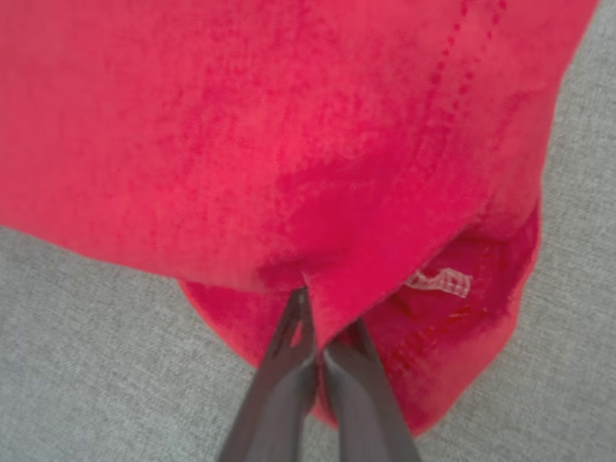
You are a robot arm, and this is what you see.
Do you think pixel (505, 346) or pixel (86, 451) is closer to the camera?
pixel (505, 346)
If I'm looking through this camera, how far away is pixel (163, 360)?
about 117 mm
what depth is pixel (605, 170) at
about 104 mm
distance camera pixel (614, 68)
about 113 mm
